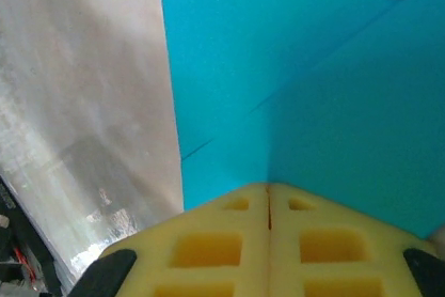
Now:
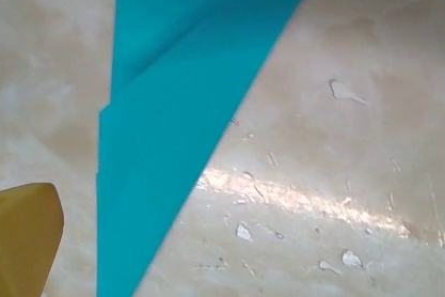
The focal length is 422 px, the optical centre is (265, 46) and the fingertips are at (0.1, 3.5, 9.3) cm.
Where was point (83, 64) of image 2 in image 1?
[142, 97]
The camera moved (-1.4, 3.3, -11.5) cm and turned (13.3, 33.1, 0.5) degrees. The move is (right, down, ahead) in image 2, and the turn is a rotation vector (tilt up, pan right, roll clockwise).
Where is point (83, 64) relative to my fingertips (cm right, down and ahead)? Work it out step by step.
In image 1: (142, 97)
Lens distortion: small
Corrected for the turn = (142, 97) rotated by (-13.3, -33.1, -0.5) degrees = (-256, 262)
Disparity in x = -256 - 83 = -339 px
Pixels from centre = -256 - 265 = -521 px
Depth = (focal length * move right - pixels from centre * move ahead) / disparity = (422 * (-1.4) - (-521) * (-11.5)) / (-339) = (-590.8 - 5991.5) / (-339) = -6582.3 / (-339) = 19.4 cm
Right of the camera = (x - centre x) * depth / focal length = (83 - 265) * 19.4 / 422 = -8.4 cm
Down from the camera = (y - centre y) * depth / focal length = (64 - 46) * 19.4 / 422 = 0.8 cm
From the fingertips = (right, down, depth) - fingertips = (-8.4, 0.8, 19.4) - (0.1, 3.5, 9.3) = (-8.5, -2.7, 10.1) cm
Between the fingers? no
